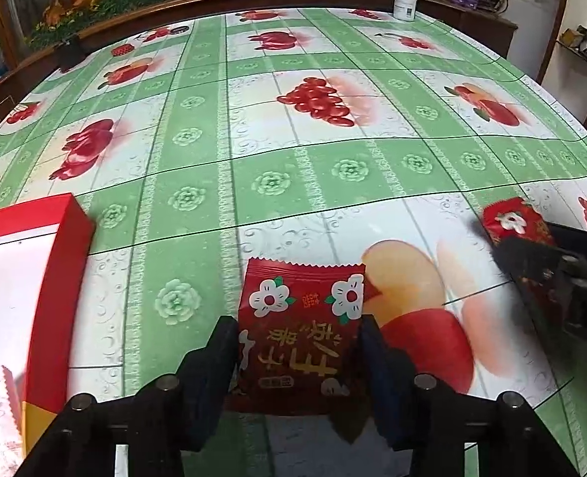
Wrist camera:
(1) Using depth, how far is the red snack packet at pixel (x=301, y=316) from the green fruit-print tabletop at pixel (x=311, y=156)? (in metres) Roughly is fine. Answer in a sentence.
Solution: That's roughly 0.11 meters.
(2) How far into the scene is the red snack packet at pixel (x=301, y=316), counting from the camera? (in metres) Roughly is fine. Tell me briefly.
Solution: Looks like 0.12 meters.
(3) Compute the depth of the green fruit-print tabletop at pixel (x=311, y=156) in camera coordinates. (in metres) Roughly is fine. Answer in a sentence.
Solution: I'd estimate 0.19 meters.
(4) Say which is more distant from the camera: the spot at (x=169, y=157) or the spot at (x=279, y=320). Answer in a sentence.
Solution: The farther one is the spot at (x=169, y=157).
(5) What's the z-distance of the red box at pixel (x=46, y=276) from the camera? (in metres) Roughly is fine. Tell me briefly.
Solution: Depth: 0.11 meters.
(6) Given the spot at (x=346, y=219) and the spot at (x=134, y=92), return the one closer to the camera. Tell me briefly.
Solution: The spot at (x=346, y=219), I think.
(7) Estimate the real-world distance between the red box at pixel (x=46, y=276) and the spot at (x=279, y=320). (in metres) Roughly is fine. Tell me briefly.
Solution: About 0.11 meters, straight-line.
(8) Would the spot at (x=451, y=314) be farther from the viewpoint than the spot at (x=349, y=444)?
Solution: yes
